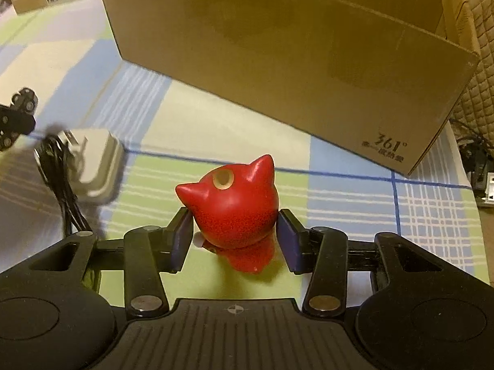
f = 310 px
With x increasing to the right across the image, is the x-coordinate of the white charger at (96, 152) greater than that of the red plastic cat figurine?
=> No
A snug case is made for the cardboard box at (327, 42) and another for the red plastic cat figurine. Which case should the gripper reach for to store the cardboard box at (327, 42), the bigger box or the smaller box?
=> The bigger box
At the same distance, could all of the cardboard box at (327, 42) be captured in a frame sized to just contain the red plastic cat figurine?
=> No
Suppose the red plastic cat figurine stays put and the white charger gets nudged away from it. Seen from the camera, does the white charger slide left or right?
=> Left
